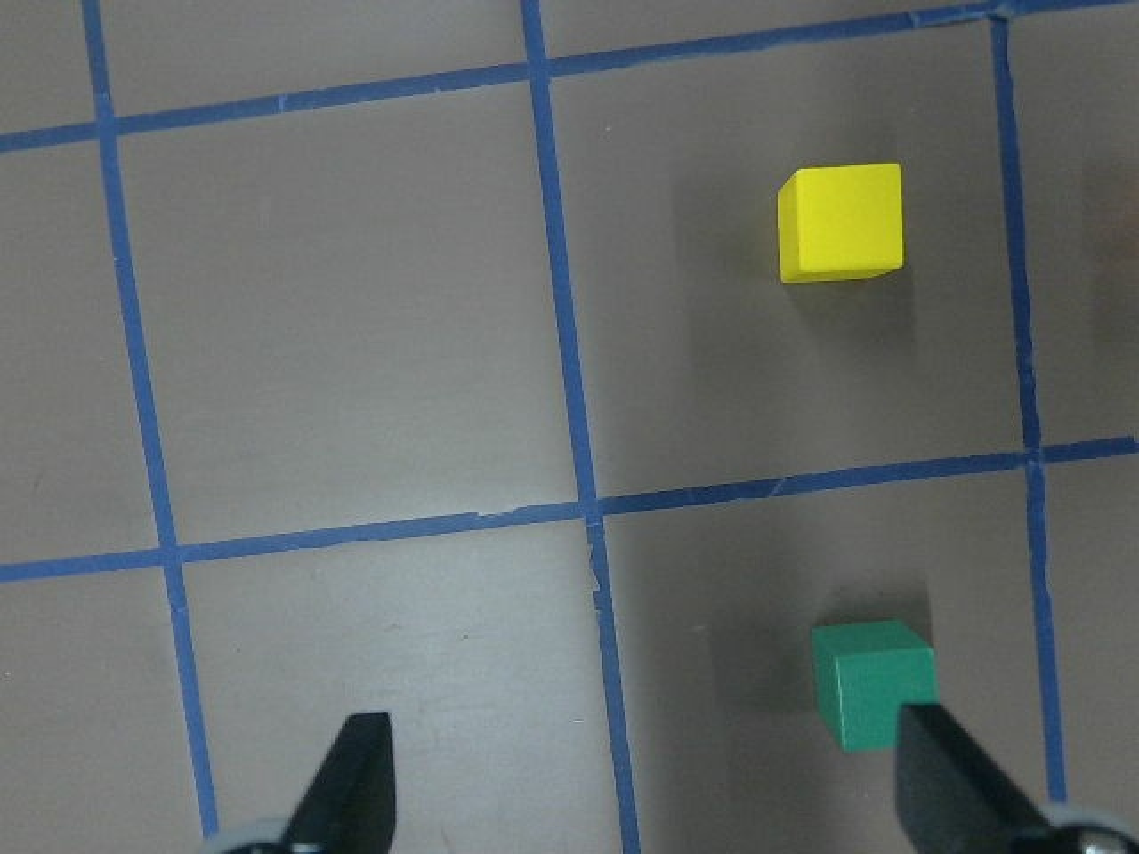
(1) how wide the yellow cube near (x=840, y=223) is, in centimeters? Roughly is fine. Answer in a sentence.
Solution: A gripper closing on the yellow cube near (x=840, y=223) needs an opening of about 6 centimeters.
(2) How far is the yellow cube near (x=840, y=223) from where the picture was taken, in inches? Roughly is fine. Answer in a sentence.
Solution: The yellow cube near (x=840, y=223) is at a depth of 15 inches.
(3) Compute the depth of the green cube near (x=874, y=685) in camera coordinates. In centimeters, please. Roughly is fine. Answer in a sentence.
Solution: The camera is separated from the green cube near (x=874, y=685) by 41 centimeters.
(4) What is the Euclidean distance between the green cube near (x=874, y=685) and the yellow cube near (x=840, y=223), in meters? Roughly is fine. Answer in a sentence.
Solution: The distance from the green cube near (x=874, y=685) to the yellow cube near (x=840, y=223) is 0.23 meters.
